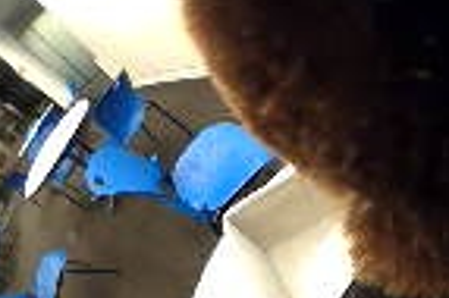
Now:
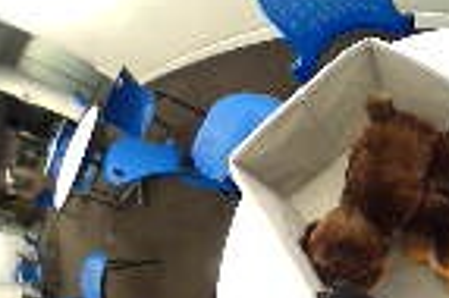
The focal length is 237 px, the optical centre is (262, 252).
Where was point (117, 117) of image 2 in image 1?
[106, 118]
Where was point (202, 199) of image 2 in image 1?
[175, 222]
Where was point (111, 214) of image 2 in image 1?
[77, 214]
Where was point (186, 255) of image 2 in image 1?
[149, 271]
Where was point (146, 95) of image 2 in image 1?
[138, 103]
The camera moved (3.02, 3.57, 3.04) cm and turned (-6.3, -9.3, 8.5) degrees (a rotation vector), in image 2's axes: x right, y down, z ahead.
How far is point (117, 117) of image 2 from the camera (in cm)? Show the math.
Same point in image 1: (106, 118)
Lens distortion: too large to triangulate
Estimated depth ≈ 130.6 cm
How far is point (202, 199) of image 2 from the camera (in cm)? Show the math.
Same point in image 1: (175, 222)
Lens distortion: small
Without the rotation = (175, 222) rotated by (6.3, 9.3, -8.5) degrees = (210, 207)
Shift in x = 210 − 202 = 8 px, too small to triangulate
Estimated depth ≈ 185.4 cm
